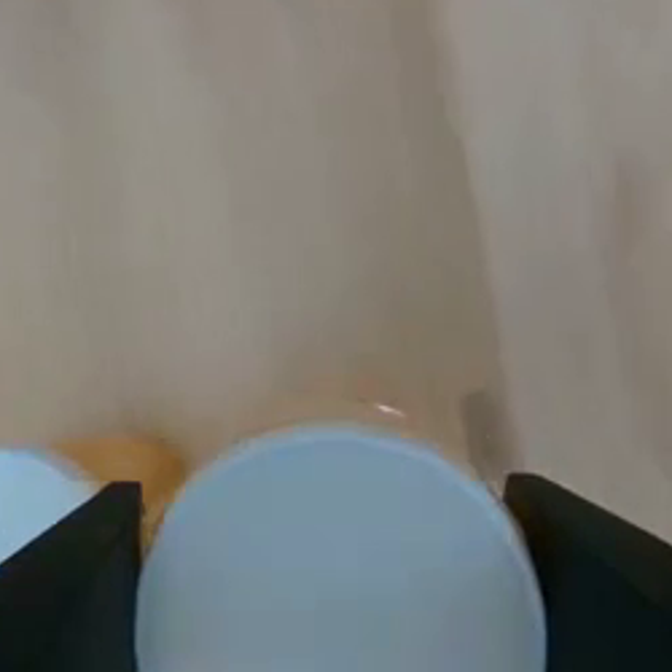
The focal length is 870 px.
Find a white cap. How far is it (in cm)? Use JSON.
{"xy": [340, 590], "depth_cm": 9.3}
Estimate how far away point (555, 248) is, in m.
0.32
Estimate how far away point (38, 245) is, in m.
0.19
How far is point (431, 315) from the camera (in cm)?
32.4
